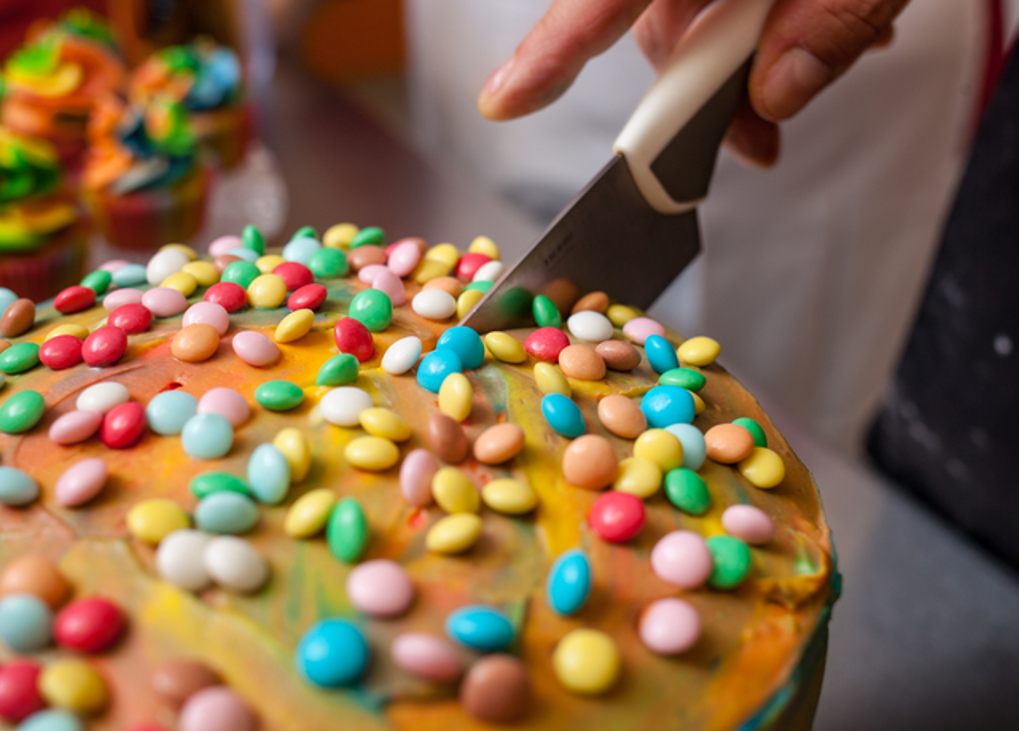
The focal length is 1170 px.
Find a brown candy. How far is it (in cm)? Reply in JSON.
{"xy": [495, 690], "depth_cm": 20.8}
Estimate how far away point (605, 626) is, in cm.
22.6
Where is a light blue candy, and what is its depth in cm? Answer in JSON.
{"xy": [333, 653], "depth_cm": 20.8}
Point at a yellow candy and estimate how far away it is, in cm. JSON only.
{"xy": [74, 687], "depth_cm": 20.6}
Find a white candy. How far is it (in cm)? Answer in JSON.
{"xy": [236, 564], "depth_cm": 21.7}
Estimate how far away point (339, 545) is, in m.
0.225
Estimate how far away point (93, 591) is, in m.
0.222
